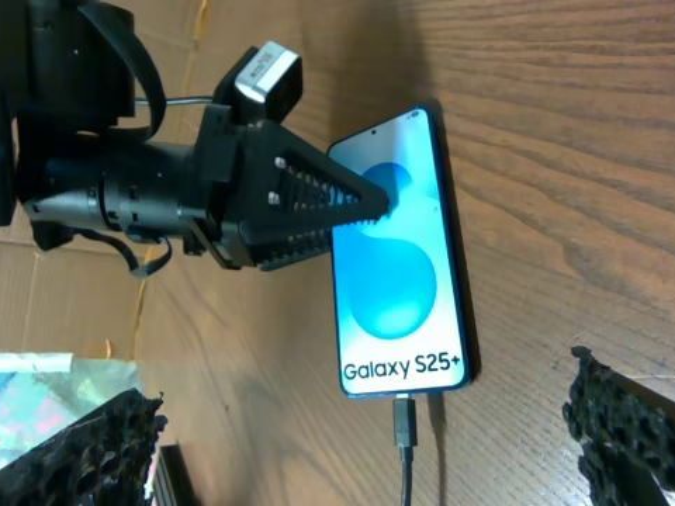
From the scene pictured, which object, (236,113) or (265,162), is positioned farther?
(236,113)

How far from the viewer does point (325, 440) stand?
0.31 m

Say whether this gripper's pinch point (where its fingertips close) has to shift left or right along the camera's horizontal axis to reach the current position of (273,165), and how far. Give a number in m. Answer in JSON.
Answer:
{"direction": "left", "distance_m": 0.035}

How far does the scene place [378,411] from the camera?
10.67 inches

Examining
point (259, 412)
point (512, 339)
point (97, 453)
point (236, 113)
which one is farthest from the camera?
point (259, 412)

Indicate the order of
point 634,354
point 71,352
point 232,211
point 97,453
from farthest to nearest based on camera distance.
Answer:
1. point 71,352
2. point 232,211
3. point 634,354
4. point 97,453

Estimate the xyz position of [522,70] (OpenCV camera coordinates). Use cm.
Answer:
(8.9, -8.7, 21.6)

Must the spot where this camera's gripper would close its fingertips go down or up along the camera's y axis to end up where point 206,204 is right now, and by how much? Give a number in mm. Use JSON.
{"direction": "up", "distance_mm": 58}

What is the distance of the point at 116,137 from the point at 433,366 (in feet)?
0.70

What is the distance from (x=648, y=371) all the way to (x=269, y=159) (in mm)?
190

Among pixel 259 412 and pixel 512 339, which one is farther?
pixel 259 412

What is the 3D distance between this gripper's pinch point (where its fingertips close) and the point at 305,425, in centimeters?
25.9

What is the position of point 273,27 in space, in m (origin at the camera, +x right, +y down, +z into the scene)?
(-0.069, -0.244, 0.491)

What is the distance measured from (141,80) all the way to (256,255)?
0.12m

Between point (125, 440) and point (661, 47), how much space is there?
0.21 m

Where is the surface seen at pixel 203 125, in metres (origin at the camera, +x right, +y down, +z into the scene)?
(-0.068, -0.065, 0.232)

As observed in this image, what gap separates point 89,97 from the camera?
9.39 inches

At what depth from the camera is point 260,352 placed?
417mm

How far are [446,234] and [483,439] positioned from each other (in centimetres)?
9.9

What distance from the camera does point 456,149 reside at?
24.6 cm

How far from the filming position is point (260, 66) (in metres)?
0.27

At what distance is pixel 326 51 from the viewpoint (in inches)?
15.05

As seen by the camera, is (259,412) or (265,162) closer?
(265,162)

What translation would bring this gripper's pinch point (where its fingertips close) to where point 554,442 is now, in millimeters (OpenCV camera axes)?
(86, 41, 86)

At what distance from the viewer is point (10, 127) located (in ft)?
0.76

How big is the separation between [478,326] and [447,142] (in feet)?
0.34

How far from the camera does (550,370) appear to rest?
18.7cm
